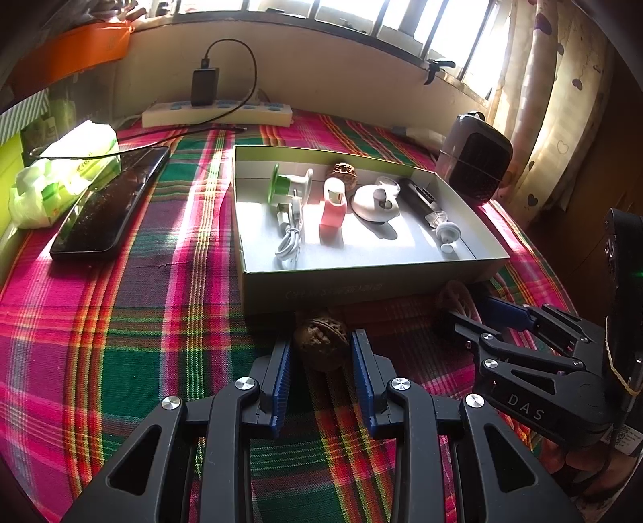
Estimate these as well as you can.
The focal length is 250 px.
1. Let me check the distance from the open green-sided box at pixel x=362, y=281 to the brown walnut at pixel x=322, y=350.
Roughly 4.6 cm.
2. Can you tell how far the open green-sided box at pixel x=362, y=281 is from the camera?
Roughly 13.4 cm.
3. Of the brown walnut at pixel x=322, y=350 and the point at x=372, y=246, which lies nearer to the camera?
The brown walnut at pixel x=322, y=350.
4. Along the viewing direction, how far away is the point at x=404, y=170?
Roughly 25.6 cm.
